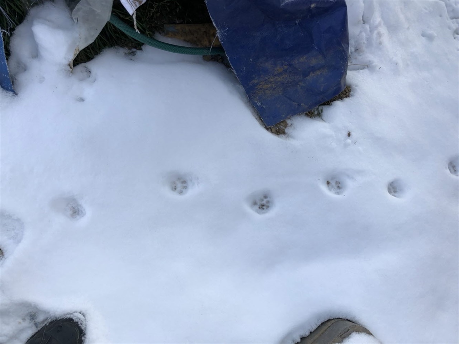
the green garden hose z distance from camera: 658 millimetres.
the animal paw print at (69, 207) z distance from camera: 646 millimetres.
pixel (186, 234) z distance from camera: 654 millimetres.
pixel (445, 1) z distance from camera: 819 millimetres.
